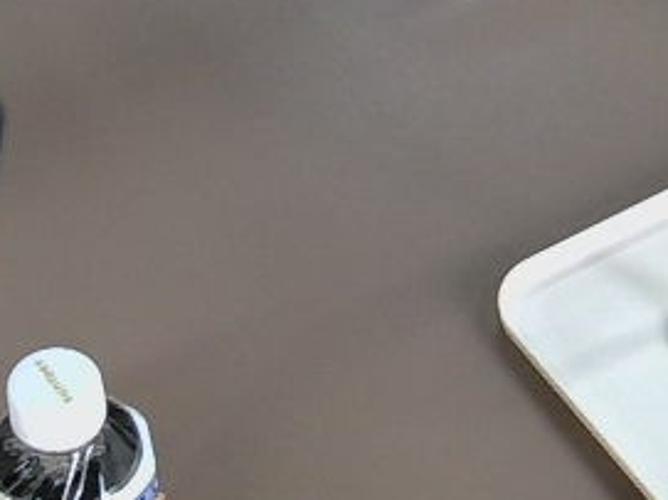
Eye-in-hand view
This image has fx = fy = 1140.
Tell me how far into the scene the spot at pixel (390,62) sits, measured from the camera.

75cm.

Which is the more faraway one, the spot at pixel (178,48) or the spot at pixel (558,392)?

The spot at pixel (178,48).

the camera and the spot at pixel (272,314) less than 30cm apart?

No.

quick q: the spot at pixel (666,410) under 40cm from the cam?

No.

